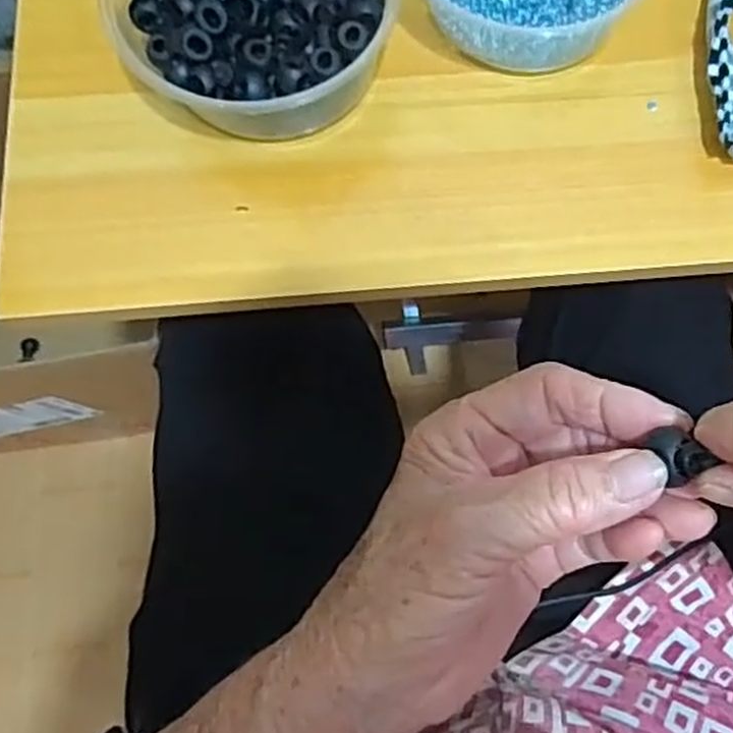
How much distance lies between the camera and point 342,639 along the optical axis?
0.753 ft

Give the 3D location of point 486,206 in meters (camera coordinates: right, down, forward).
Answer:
(0.067, -0.087, 0.424)

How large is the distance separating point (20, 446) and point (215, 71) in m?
0.64

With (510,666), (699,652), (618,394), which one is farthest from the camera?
(699,652)

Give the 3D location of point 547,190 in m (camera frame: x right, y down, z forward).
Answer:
(0.099, -0.095, 0.416)

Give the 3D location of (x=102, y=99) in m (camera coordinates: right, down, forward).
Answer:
(-0.142, -0.149, 0.477)

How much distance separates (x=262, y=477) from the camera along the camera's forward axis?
547 mm

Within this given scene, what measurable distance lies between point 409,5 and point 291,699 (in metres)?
0.38

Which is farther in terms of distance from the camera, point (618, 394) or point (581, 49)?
point (581, 49)

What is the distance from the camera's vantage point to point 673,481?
8.36 inches

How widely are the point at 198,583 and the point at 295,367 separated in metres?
0.15

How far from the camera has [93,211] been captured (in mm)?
446

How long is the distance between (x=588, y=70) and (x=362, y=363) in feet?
0.84

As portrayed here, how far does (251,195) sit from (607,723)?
31.8 cm

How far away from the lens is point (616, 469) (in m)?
0.22

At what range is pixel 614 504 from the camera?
0.707ft

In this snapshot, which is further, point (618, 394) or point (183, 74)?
point (183, 74)

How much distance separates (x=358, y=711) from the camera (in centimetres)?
23.5

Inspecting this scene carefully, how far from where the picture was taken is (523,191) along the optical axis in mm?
420

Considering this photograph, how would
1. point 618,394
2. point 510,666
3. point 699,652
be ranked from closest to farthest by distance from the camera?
point 618,394 < point 510,666 < point 699,652

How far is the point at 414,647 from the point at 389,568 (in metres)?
0.02

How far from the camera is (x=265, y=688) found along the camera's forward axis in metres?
0.24
